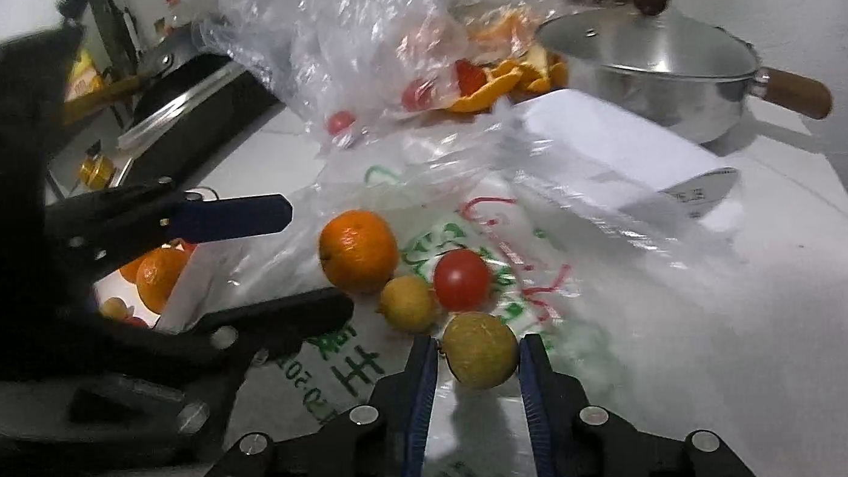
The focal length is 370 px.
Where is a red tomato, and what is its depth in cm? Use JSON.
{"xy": [463, 278], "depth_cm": 15.4}
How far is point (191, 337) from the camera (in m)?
0.078
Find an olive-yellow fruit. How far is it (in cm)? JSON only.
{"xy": [480, 349], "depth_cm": 11.2}
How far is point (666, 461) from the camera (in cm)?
6.2
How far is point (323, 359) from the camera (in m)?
0.160
